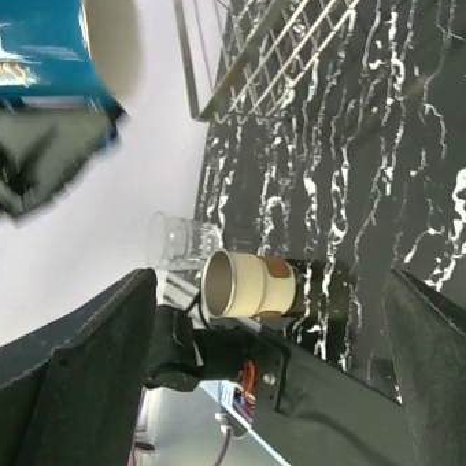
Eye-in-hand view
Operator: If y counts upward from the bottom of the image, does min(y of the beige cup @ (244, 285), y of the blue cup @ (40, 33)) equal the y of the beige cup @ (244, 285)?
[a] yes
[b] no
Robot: a
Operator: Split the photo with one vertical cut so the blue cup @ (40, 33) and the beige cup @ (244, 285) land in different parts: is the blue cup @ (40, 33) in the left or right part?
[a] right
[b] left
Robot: b
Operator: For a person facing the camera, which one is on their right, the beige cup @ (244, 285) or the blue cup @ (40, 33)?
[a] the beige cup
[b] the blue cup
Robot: b
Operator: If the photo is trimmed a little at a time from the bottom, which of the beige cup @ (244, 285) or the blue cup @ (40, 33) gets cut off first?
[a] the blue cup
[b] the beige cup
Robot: b
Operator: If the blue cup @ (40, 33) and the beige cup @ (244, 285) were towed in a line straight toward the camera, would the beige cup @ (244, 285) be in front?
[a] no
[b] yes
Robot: a
